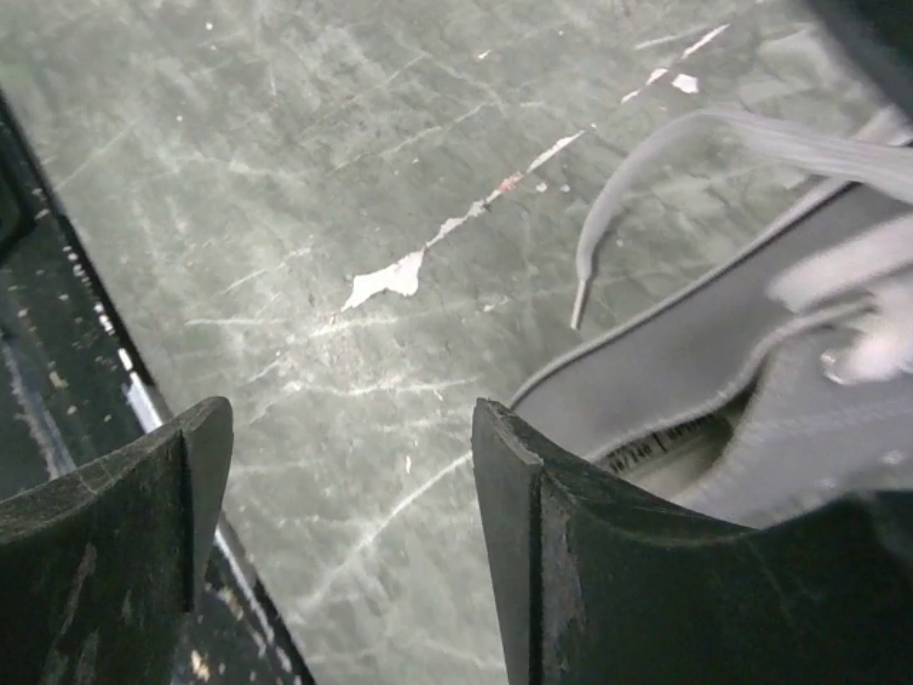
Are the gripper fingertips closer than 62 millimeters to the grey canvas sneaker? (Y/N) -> N.
